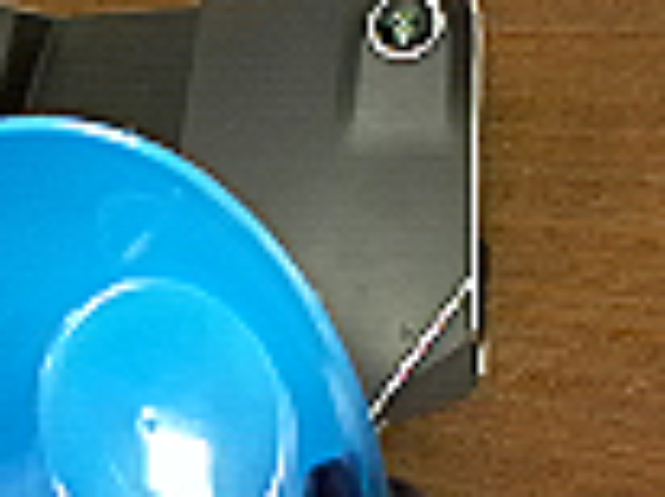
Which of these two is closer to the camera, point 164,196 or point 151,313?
point 164,196

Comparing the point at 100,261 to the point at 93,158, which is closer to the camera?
the point at 93,158

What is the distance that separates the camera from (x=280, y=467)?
0.168 m

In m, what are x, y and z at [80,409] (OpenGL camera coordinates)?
(-0.084, -0.054, -0.187)

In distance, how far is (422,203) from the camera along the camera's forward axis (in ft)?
1.402

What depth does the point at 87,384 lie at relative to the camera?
0.187 metres

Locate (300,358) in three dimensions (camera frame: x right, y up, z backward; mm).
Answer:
(-8, -27, -147)

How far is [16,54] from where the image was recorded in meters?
0.524

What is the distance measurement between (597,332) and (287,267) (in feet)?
1.649

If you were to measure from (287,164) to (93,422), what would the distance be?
0.288 meters

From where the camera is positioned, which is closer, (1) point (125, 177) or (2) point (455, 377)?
(1) point (125, 177)

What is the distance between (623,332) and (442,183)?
26.7 centimetres

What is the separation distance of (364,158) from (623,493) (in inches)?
21.56

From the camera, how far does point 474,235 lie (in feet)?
1.388

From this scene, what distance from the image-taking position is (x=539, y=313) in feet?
1.795

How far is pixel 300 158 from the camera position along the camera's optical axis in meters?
0.443

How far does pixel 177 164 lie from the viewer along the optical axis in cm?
13.3
